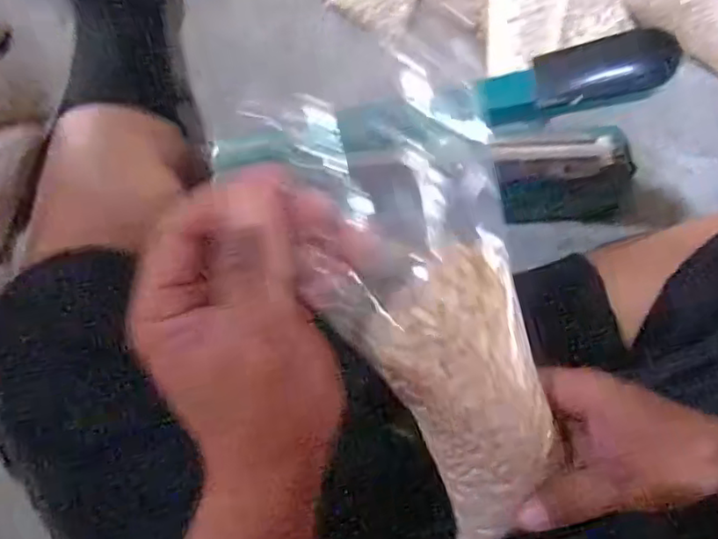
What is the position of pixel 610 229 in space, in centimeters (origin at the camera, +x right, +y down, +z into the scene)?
(25.0, -3.9, 59.4)

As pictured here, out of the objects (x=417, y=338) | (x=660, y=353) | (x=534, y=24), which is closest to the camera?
(x=417, y=338)

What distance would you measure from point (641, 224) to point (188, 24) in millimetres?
509

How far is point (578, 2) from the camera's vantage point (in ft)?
1.975

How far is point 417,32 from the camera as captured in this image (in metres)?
0.646

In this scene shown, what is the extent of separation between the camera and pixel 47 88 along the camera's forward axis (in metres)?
0.640

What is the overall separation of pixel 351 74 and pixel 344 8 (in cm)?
6.8

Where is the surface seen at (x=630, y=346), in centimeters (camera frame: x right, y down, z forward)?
(22.4, 6.3, 49.5)

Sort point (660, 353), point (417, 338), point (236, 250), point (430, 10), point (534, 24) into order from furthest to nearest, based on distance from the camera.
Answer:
point (430, 10)
point (534, 24)
point (660, 353)
point (417, 338)
point (236, 250)

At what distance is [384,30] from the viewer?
64.7 centimetres

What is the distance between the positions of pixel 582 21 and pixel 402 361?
48.0 cm

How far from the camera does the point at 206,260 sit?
0.837 ft

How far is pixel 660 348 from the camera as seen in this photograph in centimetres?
48.5

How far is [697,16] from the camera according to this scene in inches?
23.56

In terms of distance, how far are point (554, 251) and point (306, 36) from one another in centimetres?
34.6

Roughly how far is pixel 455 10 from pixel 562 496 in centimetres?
49.1

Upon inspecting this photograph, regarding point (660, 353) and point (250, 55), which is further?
point (250, 55)

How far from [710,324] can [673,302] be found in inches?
1.24

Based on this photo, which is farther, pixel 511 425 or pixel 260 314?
pixel 511 425

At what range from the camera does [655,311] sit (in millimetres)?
495

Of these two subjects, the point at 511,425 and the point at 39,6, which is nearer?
the point at 511,425

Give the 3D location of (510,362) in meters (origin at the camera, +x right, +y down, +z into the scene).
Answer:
(0.076, 0.046, 0.306)

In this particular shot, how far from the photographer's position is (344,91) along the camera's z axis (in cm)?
66.9
